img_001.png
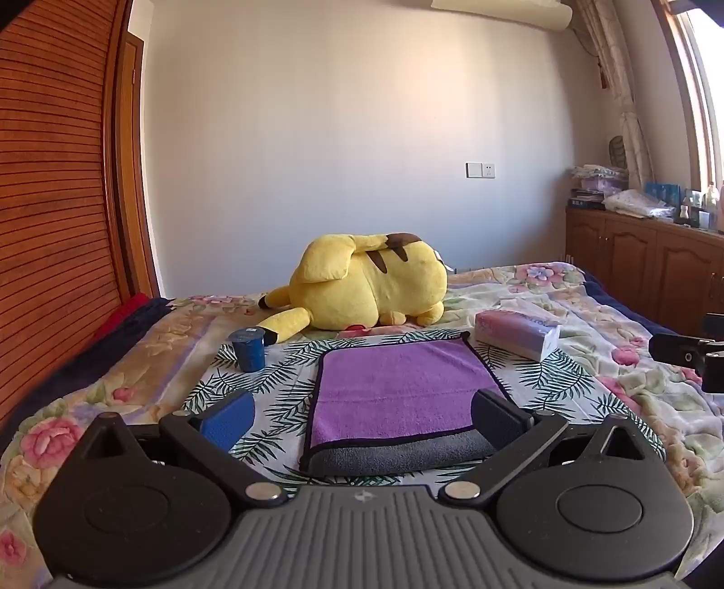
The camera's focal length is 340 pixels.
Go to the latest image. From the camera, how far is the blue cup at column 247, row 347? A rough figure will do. Around 0.57 metres
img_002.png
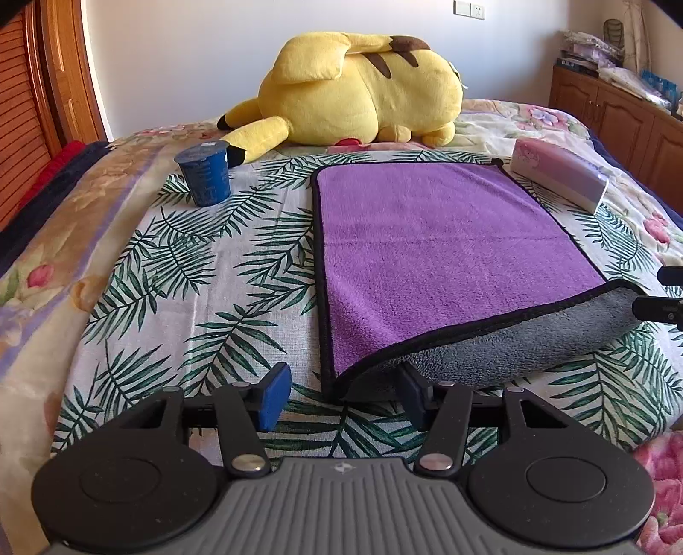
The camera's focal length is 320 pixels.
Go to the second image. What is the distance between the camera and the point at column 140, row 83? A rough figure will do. Around 1.07 metres
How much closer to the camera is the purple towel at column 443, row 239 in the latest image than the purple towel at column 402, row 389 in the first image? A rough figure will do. 0.22 metres
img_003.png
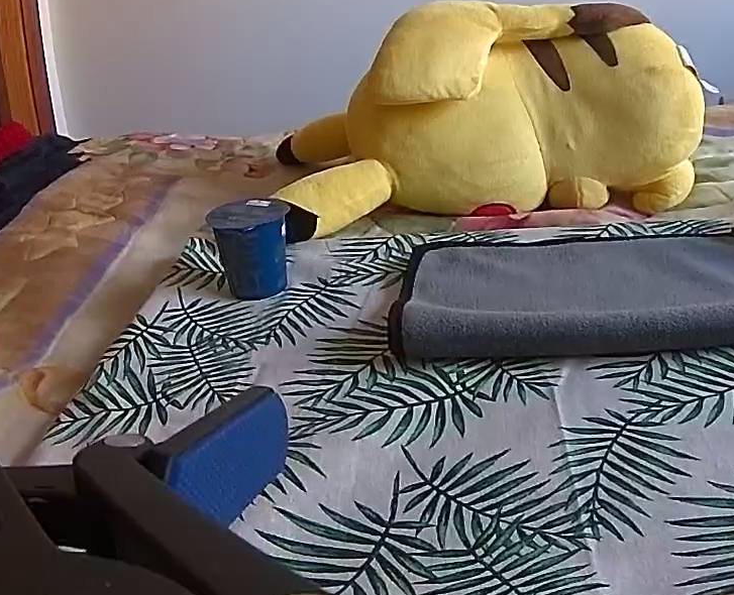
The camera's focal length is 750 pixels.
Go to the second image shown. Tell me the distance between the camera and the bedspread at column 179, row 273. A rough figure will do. Around 0.26 metres
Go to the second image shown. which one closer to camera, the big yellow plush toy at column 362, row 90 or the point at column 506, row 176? The point at column 506, row 176
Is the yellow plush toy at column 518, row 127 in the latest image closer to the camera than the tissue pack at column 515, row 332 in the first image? No
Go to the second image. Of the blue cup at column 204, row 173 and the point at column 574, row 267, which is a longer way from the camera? The blue cup at column 204, row 173
